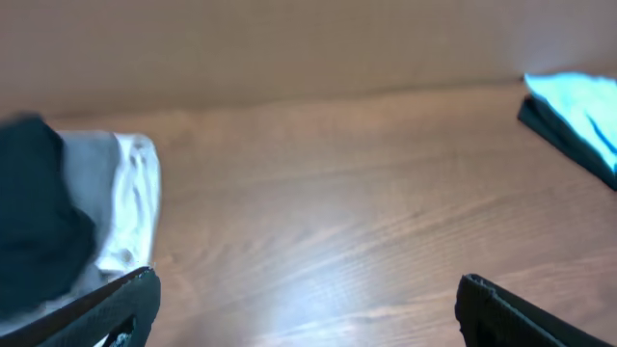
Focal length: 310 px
- Left/right offset of the black garment @ (45, 227) with respect to the end effector (inches)?
- 10.2 inches to the left.
- Tell me how far into the scene the black garment @ (45, 227) sits, measured from the camera. Answer in inches.
- Roughly 11.9 inches.
